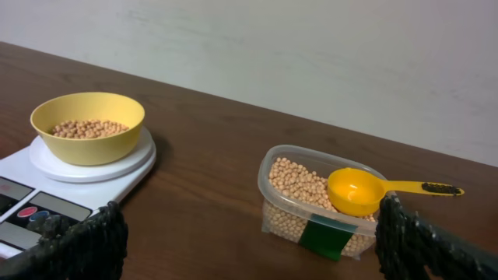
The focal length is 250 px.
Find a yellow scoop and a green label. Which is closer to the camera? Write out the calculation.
Yellow scoop: pixel (359, 190), depth ≈ 31.2 cm
Green label: pixel (324, 238), depth ≈ 26.9 cm
Compare the depths: 26.9 < 31.2
Closer to the camera: green label
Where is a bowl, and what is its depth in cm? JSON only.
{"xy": [82, 106], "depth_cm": 33.6}
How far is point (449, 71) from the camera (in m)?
0.489
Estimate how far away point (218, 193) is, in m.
0.346
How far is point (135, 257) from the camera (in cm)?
25.2
